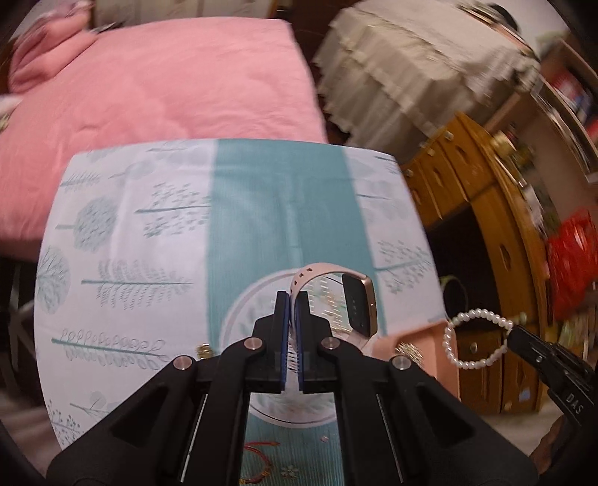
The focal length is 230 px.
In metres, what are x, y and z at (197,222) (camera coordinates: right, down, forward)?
(-0.120, -0.015, 0.269)

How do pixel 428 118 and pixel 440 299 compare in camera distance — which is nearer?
pixel 440 299

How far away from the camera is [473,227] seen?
2.596 ft

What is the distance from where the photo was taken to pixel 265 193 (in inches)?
12.31

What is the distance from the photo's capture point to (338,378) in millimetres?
61

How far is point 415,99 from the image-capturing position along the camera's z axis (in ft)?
2.54

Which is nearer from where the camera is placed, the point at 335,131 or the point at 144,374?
the point at 144,374

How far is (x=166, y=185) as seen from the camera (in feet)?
0.91

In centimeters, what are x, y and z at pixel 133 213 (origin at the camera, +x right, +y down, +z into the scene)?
(-21.0, -2.8, 24.9)

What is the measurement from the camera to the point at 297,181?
33.6 centimetres

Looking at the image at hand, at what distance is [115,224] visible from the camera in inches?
9.24

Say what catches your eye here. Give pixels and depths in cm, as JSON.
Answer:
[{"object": "bed", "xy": [157, 86], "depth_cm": 54.2}, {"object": "worktop", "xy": [150, 243], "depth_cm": 24.1}]

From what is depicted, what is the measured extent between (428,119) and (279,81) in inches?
27.70

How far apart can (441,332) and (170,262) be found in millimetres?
387

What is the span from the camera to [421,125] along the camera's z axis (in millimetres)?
878

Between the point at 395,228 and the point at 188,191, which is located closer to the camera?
the point at 188,191

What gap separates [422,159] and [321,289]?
0.95 metres

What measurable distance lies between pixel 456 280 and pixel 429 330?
35.60 inches
